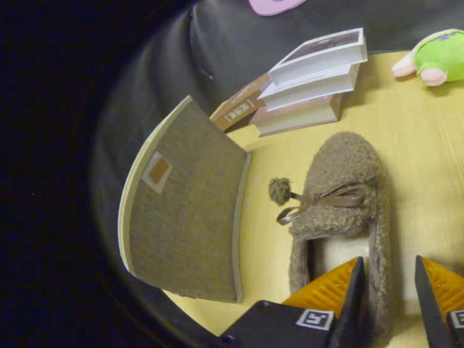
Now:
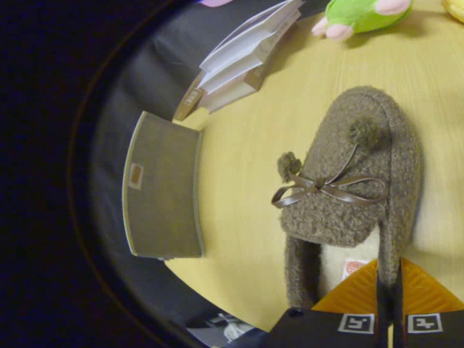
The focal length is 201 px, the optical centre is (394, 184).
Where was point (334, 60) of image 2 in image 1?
[425, 105]
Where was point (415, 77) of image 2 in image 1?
out of view
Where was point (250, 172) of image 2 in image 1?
hidden
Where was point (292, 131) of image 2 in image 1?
[408, 165]
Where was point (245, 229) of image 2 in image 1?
hidden
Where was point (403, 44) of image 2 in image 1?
out of view
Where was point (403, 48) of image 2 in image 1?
out of view
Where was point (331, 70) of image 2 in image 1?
[428, 113]
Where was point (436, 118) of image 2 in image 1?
out of view
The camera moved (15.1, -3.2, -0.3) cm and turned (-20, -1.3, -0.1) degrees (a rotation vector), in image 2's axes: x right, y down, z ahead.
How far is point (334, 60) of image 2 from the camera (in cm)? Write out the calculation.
In image 1: (425, 105)
Lens distortion: too large to triangulate
Estimated depth ≈ 24.1 cm
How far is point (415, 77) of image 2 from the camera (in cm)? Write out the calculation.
In image 1: out of view, so can't triangulate
Estimated depth ≈ 21.2 cm
